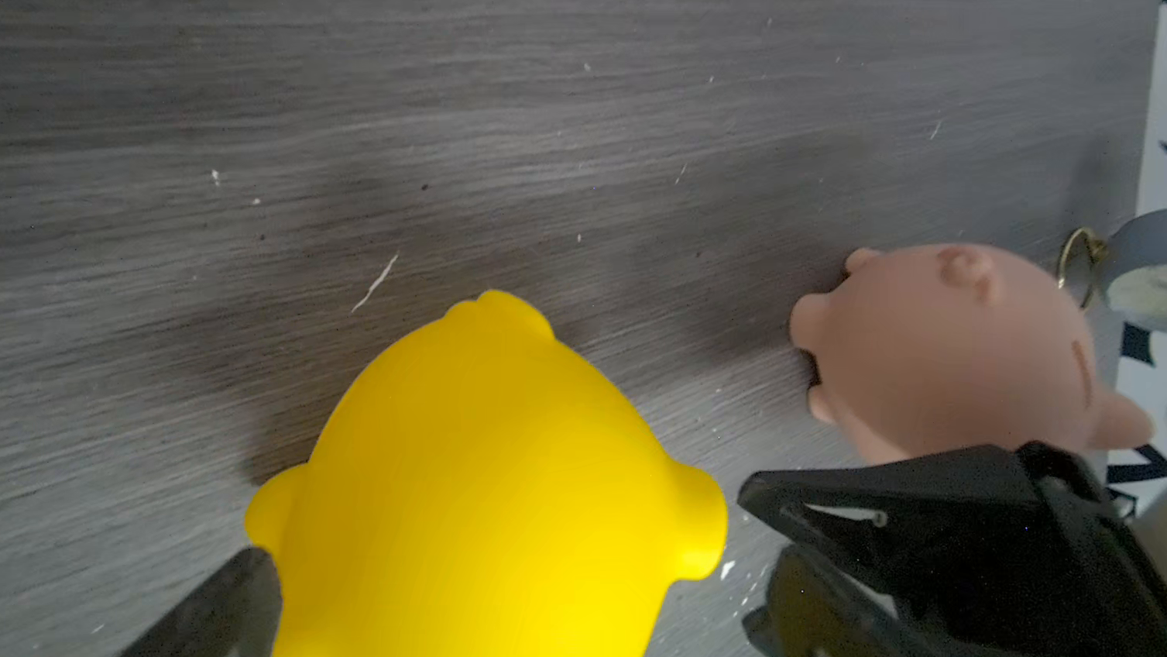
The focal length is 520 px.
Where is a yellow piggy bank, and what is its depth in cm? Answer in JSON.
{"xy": [482, 531], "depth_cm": 10.1}
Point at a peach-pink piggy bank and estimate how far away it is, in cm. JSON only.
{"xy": [947, 342], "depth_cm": 21.6}
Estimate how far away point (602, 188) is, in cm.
21.6
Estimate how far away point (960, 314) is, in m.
0.215
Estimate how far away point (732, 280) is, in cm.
25.6
